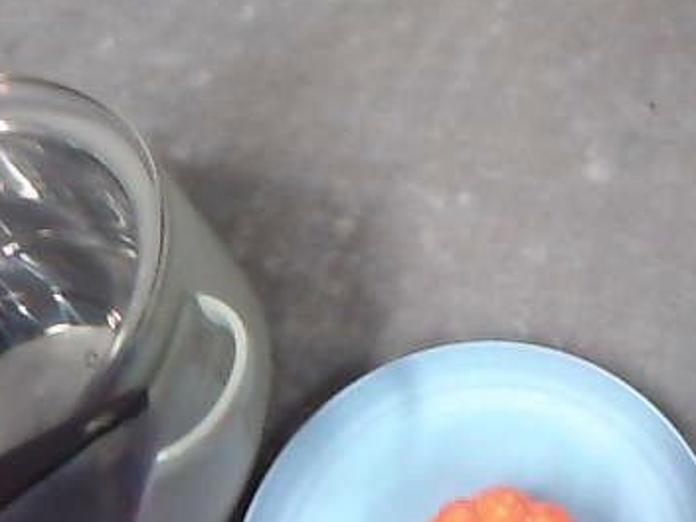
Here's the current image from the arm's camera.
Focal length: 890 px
### What distance separates the spot at 58,66 from the camera? Answer in a sentence.
In camera coordinates, the spot at 58,66 has a depth of 0.653m.

### how far is the spot at 443,246 from the table at 613,66 in real life
Answer in a sentence.
Between the table at 613,66 and the spot at 443,246, the distance is 0.160m.

### Compared with the table at 613,66, is the spot at 121,131 farther from the camera?
no

